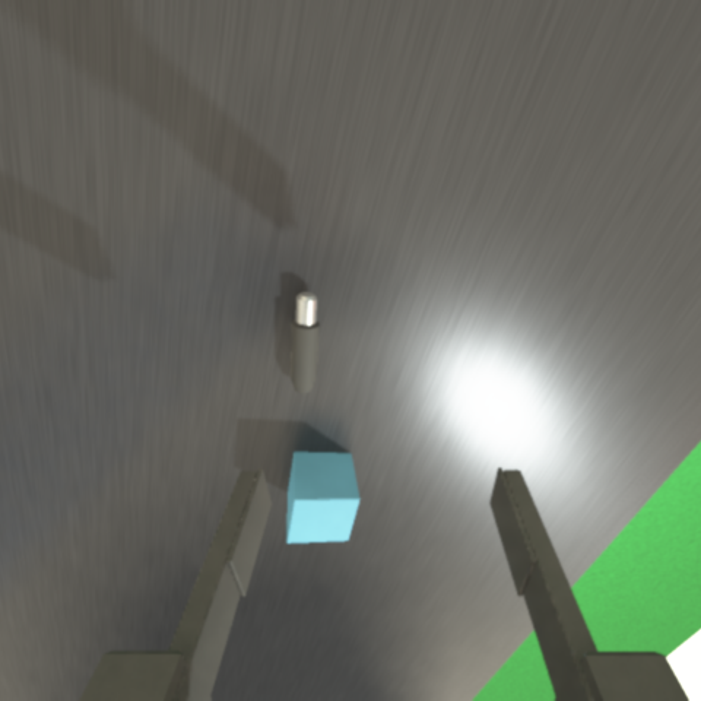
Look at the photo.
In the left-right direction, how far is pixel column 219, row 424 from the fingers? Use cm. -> Should be 8.5 centimeters left.
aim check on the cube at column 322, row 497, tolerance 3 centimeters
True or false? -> false
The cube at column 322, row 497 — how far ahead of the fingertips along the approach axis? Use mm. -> It's 38 millimeters.
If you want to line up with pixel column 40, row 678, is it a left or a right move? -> Left, judging by the image.
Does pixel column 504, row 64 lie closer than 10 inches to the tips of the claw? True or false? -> true
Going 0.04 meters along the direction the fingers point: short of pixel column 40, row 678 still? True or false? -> false
